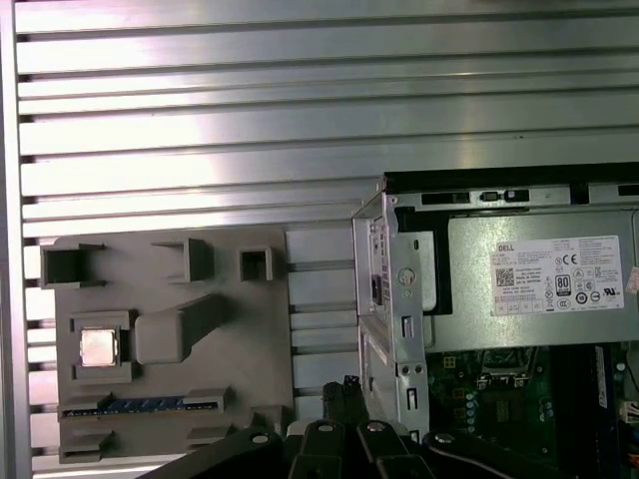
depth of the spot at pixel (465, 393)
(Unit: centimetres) Depth: 36.2 centimetres.
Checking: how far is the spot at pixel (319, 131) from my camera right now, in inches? The depth is 15.3 inches.
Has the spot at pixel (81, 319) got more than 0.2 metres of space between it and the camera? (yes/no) Yes.
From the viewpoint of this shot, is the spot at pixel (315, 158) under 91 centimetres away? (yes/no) Yes.
